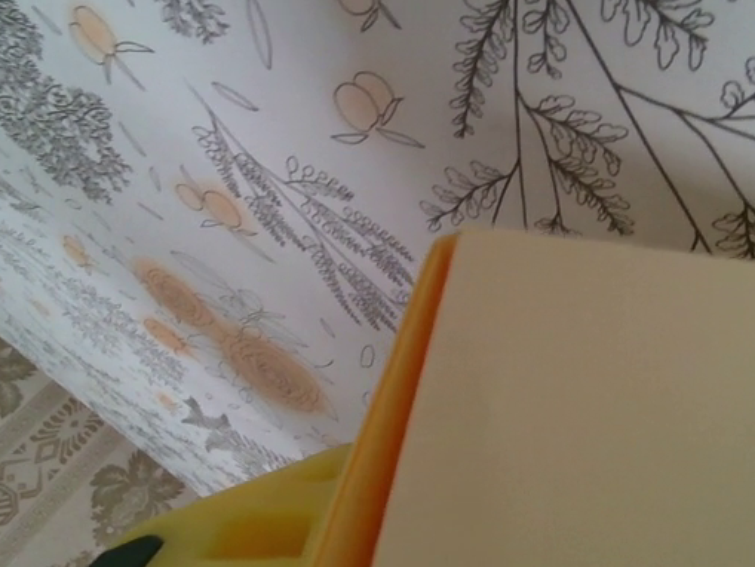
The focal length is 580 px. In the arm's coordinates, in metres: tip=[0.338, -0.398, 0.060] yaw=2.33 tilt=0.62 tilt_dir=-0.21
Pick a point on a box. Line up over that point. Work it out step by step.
Box: pixel (634, 437)
Where the gripper would land: (523, 306)
Gap right in the image ≈ 0.024 m
Gap up in the image ≈ 0.037 m (measured parallel to the ground, though from here the point appears below the landing spot)
Image right, in the arm's axes = (cos(yaw), sin(yaw)) = (cos(2.33), sin(2.33)) = (-0.688, 0.725)
Image up, in the arm's axes = (-sin(yaw), cos(yaw)) = (-0.725, -0.688)
Move = gap right × image right + gap up × image up = 0.024 × (-0.688, 0.725) + 0.037 × (-0.725, -0.688) = (-0.043, -0.008) m
Target = tip + move = (0.338, -0.398) + (-0.043, -0.008) = (0.295, -0.406) m
Distance to move = √((-0.043)² + (-0.008)²) = 0.044 m
Lined up already (within 0.02 m)? 0.044 ≥ 0.02, so no
